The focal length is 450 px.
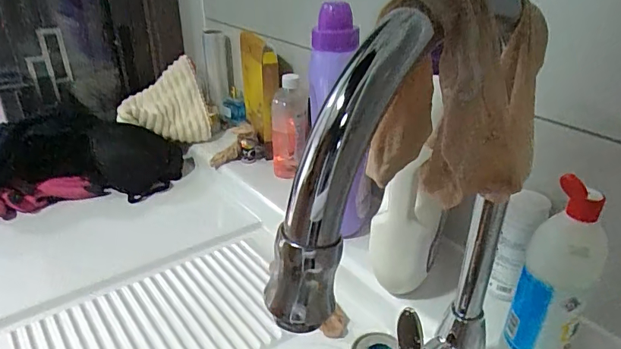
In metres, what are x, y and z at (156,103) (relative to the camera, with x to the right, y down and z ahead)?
(-0.317, -0.146, 0.922)

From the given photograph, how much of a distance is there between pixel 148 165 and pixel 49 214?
0.186m

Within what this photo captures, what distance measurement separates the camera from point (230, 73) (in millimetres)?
1025

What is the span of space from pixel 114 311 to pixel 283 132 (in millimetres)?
399

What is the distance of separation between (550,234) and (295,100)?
472 millimetres

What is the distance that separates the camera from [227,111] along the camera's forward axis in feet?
3.193

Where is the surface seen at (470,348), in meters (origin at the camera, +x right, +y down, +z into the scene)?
(0.141, 0.154, 0.397)

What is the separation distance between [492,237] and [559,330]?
150 millimetres

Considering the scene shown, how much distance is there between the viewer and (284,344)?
52.3cm

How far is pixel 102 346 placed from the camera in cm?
51.3

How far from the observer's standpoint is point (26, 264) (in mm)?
723

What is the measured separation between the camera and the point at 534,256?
41.7cm

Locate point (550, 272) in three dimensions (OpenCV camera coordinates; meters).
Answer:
(0.217, 0.089, 0.405)

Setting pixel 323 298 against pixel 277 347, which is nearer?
pixel 323 298

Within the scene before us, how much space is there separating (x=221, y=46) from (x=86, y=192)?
39.5cm

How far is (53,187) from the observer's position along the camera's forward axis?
2.512 ft

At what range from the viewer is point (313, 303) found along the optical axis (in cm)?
17.8

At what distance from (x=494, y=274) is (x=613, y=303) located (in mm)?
195

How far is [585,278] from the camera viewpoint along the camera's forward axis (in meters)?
0.387

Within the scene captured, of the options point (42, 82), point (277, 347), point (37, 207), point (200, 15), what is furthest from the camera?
point (200, 15)

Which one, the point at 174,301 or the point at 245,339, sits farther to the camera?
the point at 174,301

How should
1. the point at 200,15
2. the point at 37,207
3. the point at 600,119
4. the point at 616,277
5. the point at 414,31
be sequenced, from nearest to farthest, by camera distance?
the point at 414,31
the point at 600,119
the point at 616,277
the point at 37,207
the point at 200,15

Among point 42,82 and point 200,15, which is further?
point 200,15
